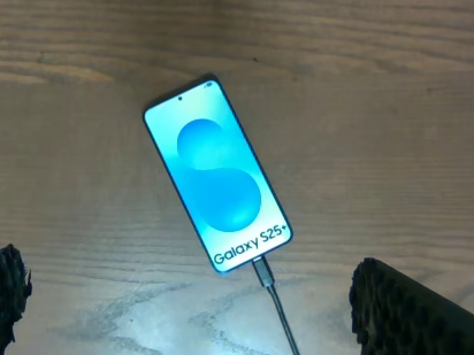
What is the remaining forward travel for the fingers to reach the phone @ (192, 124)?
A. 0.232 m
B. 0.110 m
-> A
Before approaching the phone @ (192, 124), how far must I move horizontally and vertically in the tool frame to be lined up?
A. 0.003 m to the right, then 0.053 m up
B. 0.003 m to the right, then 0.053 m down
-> B
